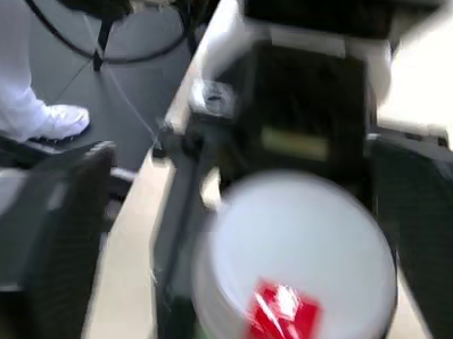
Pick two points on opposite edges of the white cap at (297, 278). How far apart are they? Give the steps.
Physical size ≈ 3.7 cm
Edge pixels: (198, 245), (392, 310)
Apparent size = √((392 - 198)² + (310 - 245)²) = 205 px
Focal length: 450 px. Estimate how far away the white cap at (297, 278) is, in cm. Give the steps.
Distance = focal length · physical size / apparent size = 450 · 3.7 / 205 = 8.1 cm
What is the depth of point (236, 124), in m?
0.125
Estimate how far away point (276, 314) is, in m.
0.075
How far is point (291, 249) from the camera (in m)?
0.084
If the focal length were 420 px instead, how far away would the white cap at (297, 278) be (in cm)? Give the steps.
Distance = focal length · physical size / apparent size = 420 · 3.7 / 205 = 7.6 cm
